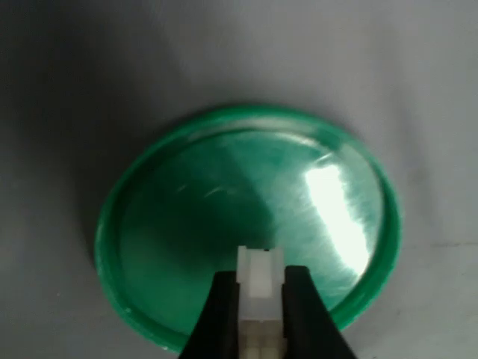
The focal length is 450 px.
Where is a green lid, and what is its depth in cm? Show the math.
Location: (187, 217)
Edge pixels: (95, 244), (396, 203)
Size in pixels = sqrt((396 - 95)**2 + (244 - 203)**2) = 304 px
Physical size ~ 8.2 cm
Distance from the camera = focal length * physical size / size in pixels = 450 * 8.2 / 304 = 12.1 cm
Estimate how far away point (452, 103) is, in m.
0.114
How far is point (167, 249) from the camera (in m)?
0.127
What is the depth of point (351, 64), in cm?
10.7
